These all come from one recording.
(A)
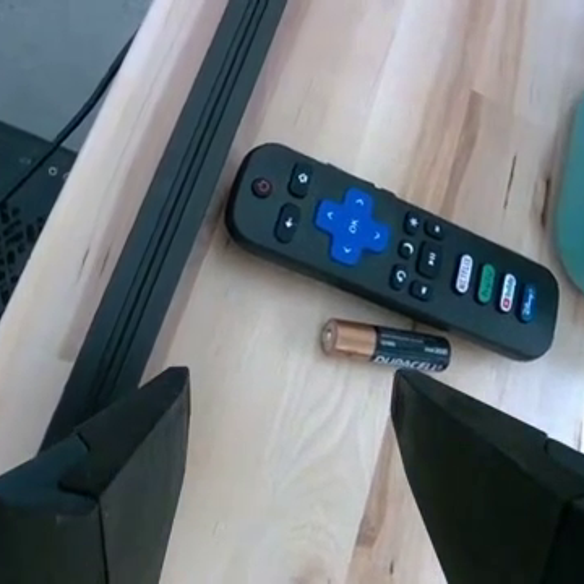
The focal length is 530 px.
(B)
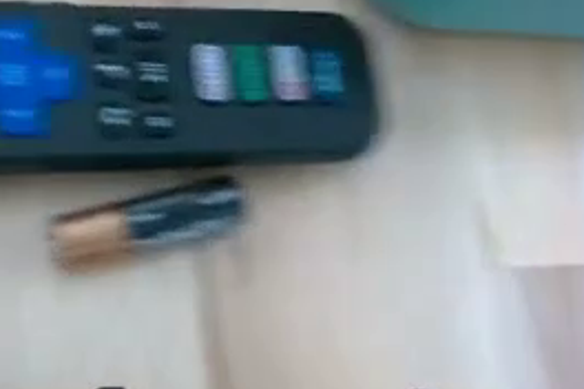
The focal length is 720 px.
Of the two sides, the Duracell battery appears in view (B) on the left.
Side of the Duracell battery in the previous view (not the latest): right.
